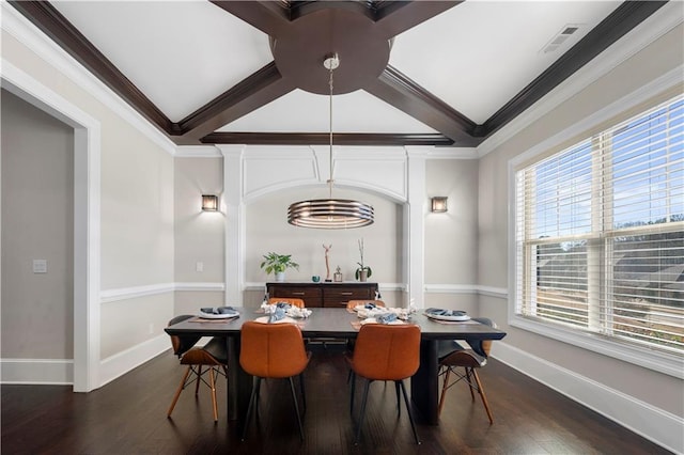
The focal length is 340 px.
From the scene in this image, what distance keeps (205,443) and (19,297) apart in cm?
249

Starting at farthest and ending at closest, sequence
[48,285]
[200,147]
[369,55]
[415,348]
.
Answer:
[200,147] > [48,285] > [369,55] > [415,348]

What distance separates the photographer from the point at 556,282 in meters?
3.42

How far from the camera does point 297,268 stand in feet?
16.6

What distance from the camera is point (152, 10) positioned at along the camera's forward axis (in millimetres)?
2492

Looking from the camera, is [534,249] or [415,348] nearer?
[415,348]

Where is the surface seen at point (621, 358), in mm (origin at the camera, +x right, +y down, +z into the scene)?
(2076, 972, 2559)

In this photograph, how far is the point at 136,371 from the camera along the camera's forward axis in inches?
145

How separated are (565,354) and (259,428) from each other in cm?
273

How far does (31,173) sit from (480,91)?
4.54m

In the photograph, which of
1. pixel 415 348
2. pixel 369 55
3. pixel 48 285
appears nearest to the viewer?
pixel 415 348

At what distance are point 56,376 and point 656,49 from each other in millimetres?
5551

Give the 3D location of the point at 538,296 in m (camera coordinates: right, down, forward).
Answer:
(2.10, 0.74, 3.68)

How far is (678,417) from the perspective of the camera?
2.19 m

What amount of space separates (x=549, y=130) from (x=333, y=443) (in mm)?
3417

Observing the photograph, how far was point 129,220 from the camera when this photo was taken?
3.81 meters

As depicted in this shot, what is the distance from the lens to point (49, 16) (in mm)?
2447

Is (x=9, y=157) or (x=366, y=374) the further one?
(x=9, y=157)

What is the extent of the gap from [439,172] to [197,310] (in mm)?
3974

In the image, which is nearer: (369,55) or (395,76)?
(369,55)

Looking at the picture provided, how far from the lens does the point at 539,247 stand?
3707mm

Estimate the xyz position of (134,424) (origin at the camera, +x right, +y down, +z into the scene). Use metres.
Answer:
(-1.53, 1.45, 2.53)

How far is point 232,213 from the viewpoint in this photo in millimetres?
4883
